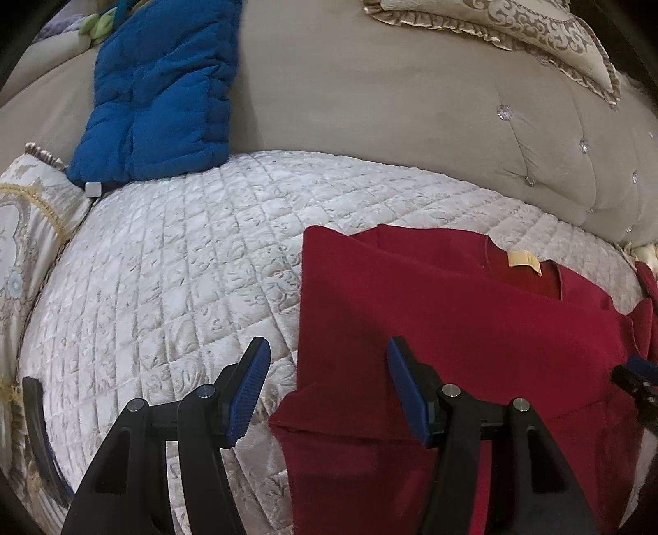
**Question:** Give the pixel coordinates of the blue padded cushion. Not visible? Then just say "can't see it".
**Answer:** (x=161, y=90)

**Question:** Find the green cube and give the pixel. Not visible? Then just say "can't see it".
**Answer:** can't see it

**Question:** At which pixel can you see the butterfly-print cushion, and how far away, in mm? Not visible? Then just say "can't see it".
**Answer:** can't see it

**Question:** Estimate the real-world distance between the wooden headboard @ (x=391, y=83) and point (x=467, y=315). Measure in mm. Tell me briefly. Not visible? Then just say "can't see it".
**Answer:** can't see it

